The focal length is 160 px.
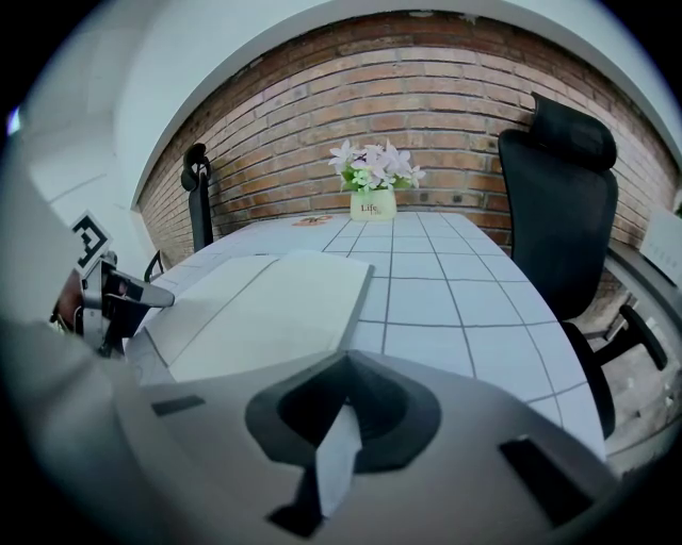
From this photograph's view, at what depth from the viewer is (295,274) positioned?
20.6 cm

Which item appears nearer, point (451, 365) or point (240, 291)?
point (451, 365)

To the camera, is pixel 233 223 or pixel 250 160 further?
pixel 233 223

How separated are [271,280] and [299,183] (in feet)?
1.65

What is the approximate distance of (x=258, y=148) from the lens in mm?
509

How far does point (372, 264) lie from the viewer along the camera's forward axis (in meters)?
0.21

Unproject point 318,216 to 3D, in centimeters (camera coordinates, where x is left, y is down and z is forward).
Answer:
(10.0, -18.9, 53.2)

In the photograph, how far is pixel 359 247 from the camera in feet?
0.89

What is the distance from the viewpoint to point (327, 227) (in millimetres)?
403

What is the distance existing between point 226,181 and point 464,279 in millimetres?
991

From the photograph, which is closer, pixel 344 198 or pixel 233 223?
pixel 344 198

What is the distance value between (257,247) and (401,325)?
352mm

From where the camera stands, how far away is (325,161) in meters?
0.49

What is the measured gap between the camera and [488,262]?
0.602ft

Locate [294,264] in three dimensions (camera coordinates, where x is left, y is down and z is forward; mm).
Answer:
(77, -10, 228)

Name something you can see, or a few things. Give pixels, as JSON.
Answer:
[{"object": "thin white strip", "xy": [335, 464]}]

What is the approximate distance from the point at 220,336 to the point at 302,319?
88 mm

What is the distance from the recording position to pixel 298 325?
0.14m
